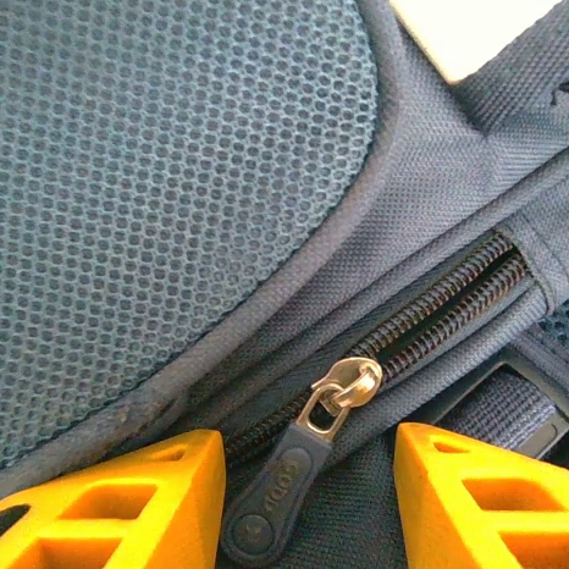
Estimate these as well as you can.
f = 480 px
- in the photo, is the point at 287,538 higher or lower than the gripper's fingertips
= lower
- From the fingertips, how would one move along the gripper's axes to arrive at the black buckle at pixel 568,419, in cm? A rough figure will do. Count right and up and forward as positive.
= 5, 1, 0
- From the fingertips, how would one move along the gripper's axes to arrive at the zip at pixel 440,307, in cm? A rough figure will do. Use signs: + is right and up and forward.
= 3, 3, 1
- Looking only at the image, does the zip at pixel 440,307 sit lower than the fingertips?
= no
